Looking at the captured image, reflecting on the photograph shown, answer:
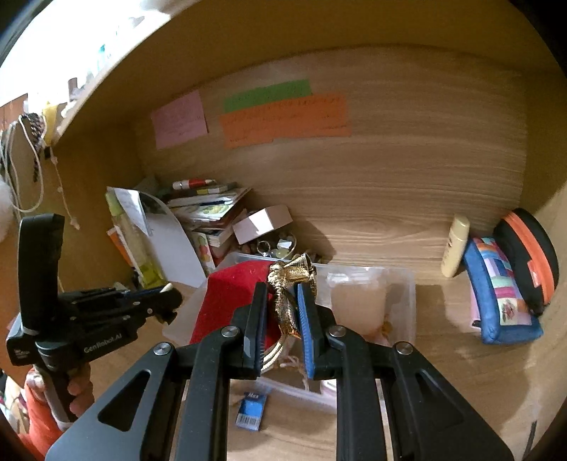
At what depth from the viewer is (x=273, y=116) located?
29.7 cm

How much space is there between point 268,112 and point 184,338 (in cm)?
32.9

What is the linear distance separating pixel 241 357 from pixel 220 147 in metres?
0.361

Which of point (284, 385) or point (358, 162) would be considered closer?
point (284, 385)

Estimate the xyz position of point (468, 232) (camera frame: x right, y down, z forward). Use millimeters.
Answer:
(268, -5, 226)

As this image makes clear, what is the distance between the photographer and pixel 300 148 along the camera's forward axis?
1.025ft

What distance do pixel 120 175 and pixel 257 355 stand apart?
50.8 cm

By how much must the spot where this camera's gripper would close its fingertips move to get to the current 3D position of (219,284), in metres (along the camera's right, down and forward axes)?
(-0.042, -0.004, 0.011)

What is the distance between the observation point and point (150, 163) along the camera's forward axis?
426 millimetres

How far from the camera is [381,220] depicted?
0.325 meters

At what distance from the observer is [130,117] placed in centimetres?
35.5

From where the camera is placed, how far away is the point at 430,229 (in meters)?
0.298

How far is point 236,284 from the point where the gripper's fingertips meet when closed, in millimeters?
32

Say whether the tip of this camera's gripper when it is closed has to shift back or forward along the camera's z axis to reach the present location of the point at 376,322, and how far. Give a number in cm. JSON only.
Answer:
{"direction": "forward", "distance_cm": 5.6}

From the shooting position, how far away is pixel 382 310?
188 mm

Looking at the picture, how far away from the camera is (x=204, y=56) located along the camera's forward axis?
0.173 metres

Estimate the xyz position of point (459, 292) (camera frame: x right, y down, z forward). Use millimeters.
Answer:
(280, 88, 247)

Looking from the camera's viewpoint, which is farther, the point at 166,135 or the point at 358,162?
the point at 166,135

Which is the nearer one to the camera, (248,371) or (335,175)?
(248,371)

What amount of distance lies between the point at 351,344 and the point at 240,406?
20.2 centimetres

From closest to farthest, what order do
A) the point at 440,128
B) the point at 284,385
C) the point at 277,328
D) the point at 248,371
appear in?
the point at 248,371 → the point at 277,328 → the point at 284,385 → the point at 440,128

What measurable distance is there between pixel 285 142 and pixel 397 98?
183 mm

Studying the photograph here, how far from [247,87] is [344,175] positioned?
20.3 cm

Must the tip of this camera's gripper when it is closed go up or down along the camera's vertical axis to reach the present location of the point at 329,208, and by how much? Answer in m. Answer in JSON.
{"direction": "up", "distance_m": 0.081}

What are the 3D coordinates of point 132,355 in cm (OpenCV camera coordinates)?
(-23.7, 19.2, 25.5)

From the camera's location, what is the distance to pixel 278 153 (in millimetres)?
328

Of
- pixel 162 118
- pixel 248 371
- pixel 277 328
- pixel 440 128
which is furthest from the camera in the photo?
pixel 162 118
